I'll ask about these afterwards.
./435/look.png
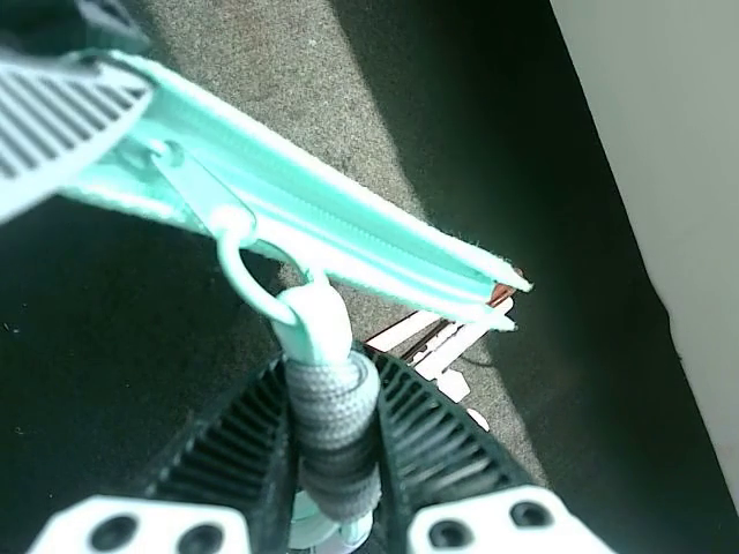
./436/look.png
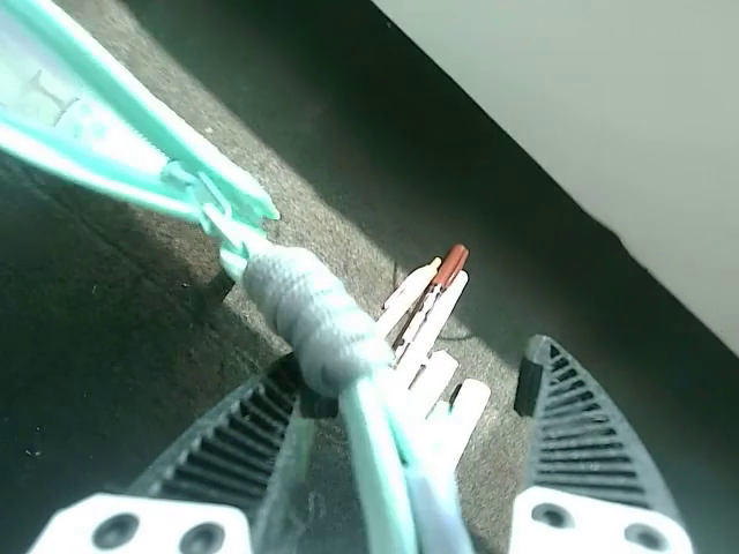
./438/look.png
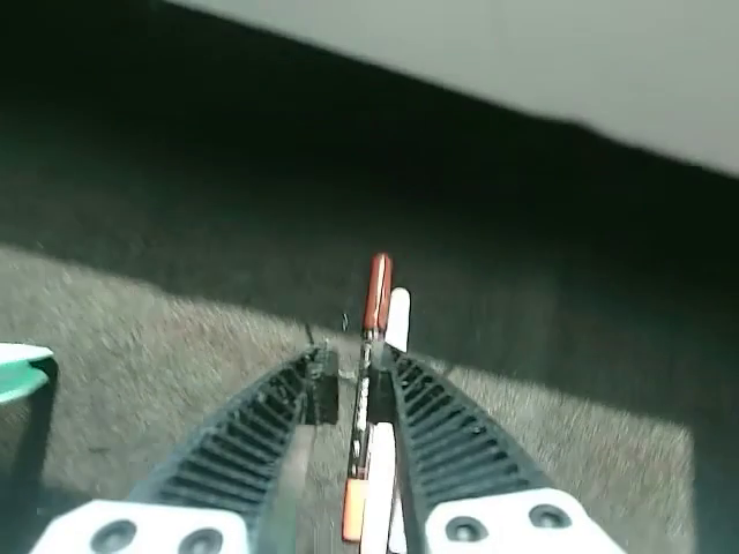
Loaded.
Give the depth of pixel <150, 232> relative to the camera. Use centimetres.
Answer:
28.5 cm
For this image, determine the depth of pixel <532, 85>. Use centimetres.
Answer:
32.3 cm
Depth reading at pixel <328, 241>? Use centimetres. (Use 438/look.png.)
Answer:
29.5 cm
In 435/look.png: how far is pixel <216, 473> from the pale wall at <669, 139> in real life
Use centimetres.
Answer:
39.0 cm
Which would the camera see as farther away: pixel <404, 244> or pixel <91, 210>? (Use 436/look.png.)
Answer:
pixel <404, 244>
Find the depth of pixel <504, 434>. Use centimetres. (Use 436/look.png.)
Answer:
38.7 cm
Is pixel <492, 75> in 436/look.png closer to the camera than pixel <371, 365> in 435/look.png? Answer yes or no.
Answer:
no
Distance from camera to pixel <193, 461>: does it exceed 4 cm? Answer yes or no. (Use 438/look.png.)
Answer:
yes
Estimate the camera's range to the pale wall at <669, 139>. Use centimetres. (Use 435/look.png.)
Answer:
37.2 cm
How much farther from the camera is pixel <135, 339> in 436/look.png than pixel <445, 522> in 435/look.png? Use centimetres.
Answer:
24.7 cm
